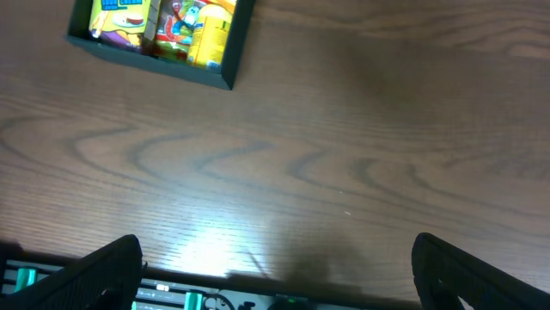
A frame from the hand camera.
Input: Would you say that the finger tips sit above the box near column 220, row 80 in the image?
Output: No.
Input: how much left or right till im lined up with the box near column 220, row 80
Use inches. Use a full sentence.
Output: In the left-right direction, the box is displaced from the claw by 2.8 inches to the left.
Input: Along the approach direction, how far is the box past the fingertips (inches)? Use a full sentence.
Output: The gripper's remaining advance to be level with the box is 12.0 inches.
